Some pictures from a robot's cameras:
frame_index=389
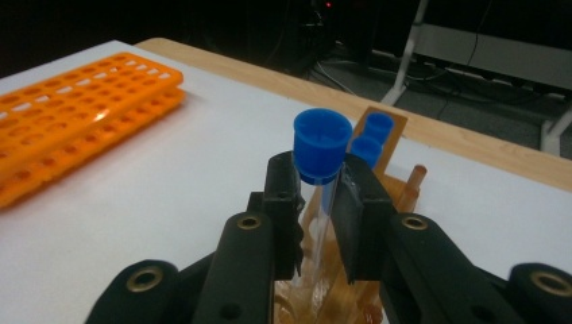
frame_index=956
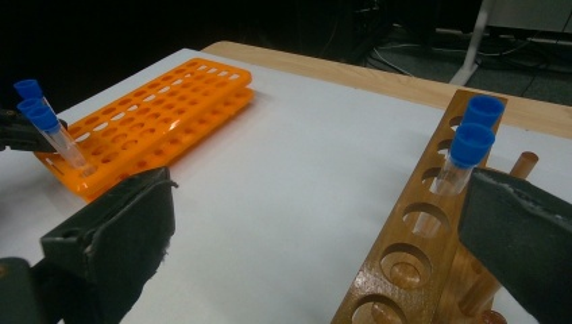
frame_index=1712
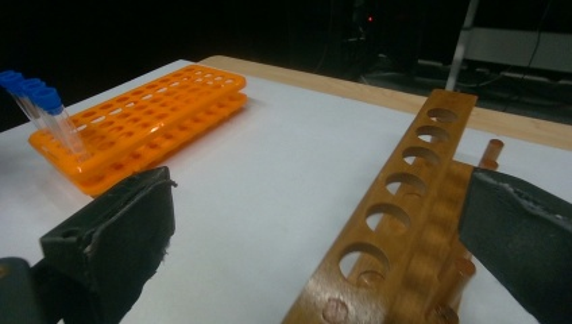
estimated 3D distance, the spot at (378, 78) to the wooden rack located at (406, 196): 194.4 cm
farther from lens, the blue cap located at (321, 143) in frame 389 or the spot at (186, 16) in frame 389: The spot at (186, 16) in frame 389
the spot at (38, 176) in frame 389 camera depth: 27.4 cm
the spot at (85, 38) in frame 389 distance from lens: 113.2 cm
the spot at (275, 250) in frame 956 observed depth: 24.6 cm
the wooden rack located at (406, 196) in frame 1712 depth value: 16.3 cm
